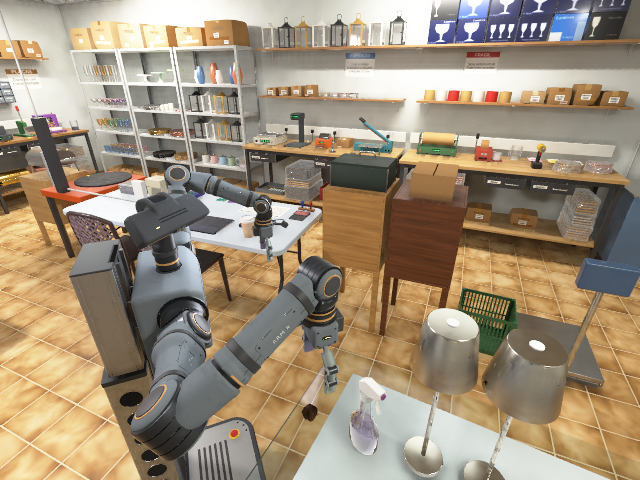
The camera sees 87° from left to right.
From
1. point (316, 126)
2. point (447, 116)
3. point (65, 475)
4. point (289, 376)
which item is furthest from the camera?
point (316, 126)

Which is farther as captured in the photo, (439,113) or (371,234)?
(439,113)

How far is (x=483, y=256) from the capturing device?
3.449 meters

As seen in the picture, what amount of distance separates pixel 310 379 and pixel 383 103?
121.99 inches

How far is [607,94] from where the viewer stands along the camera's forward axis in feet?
9.538

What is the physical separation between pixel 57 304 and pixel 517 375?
3.280 metres

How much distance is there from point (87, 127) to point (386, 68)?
5133 millimetres

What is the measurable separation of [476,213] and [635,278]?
78.60 inches

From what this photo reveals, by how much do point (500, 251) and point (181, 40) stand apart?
4405 mm

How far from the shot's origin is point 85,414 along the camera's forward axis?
186.3 centimetres

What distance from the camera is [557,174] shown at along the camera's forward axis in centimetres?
297.0

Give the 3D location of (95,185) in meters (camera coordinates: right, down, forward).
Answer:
(-2.085, -0.506, 3.138)

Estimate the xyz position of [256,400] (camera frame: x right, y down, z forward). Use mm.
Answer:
(-365, 923, 1943)

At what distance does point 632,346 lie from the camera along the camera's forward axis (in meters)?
2.325

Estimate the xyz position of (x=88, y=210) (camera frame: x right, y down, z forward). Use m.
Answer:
(-1.766, -0.225, 2.578)

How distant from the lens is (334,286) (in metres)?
0.587

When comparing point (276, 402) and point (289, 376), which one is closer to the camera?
point (276, 402)

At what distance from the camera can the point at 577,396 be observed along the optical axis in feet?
6.457

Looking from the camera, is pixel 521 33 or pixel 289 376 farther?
pixel 521 33

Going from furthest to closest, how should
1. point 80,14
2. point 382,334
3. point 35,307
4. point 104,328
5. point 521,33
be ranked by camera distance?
point 80,14
point 521,33
point 35,307
point 382,334
point 104,328

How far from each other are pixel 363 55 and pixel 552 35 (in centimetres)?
174.9

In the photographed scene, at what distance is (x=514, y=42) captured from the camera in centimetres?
297.9

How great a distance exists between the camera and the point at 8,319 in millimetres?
2573
